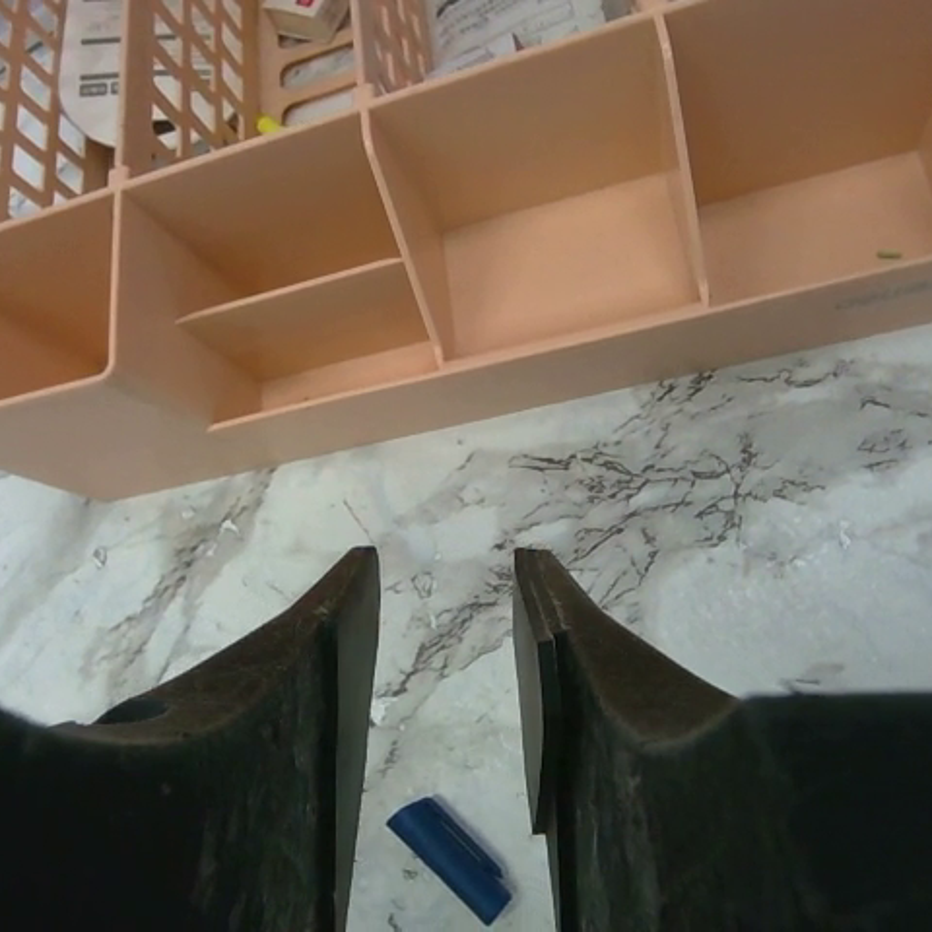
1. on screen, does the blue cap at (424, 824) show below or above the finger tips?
below
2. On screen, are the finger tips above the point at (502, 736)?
yes
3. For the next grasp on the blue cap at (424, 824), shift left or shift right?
left
